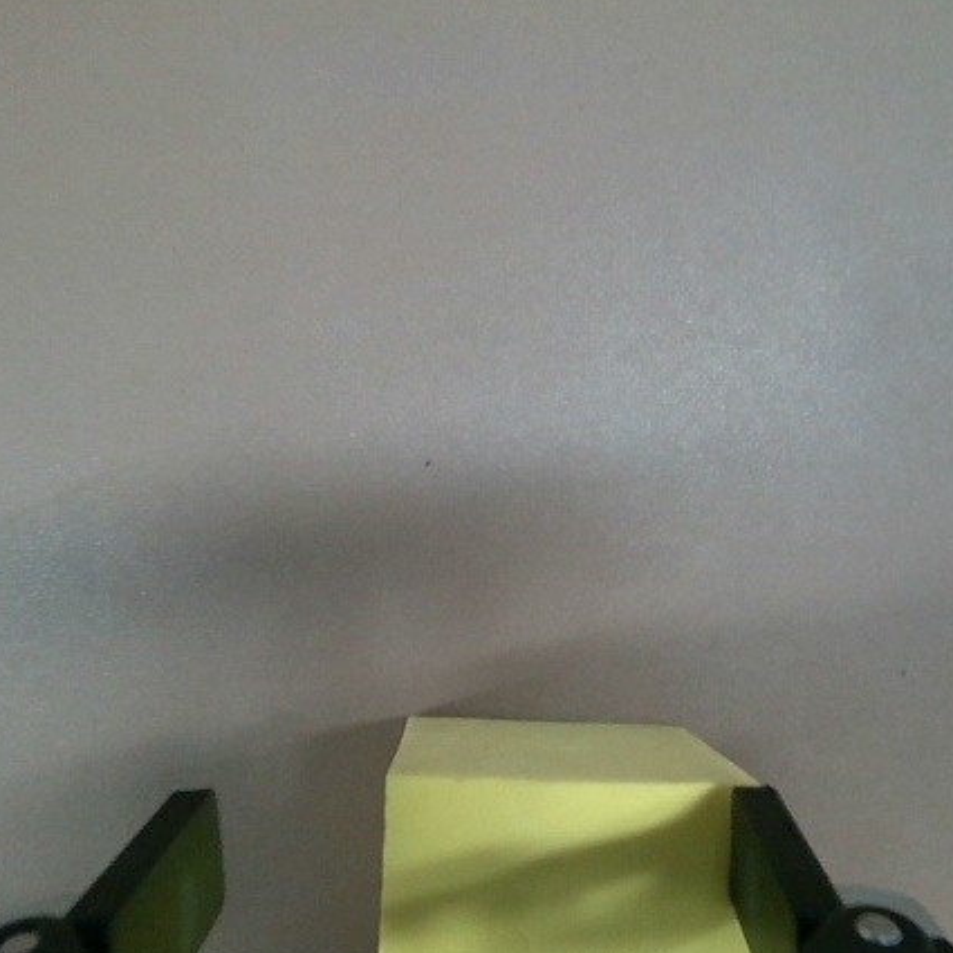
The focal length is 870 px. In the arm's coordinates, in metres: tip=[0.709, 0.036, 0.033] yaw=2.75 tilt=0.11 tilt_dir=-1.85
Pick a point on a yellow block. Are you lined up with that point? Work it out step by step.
Yellow block: pixel (563, 873)
Where the gripper would land: (477, 799)
Gap right in the image: about 0.016 m
Gap up in the image: about -0.007 m
Image right, in the arm's axes = (cos(yaw), sin(yaw)) = (cos(2.75), sin(2.75)) = (-0.924, 0.382)
Image up, in the arm's axes = (-sin(yaw), cos(yaw)) = (-0.382, -0.924)
Move = gap right * image right + gap up * image up = 0.016 * (-0.924, 0.382) + (-0.007) * (-0.382, -0.924) = (-0.012, 0.013) m
Target = tip + move = (0.709, 0.036) + (-0.012, 0.013) = (0.697, 0.049) m
Distance to move = sqrt((-0.012)^2 + 0.013^2) = 0.018 m
Lined up (within 0.02 m)? 0.018 < 0.02, so yes
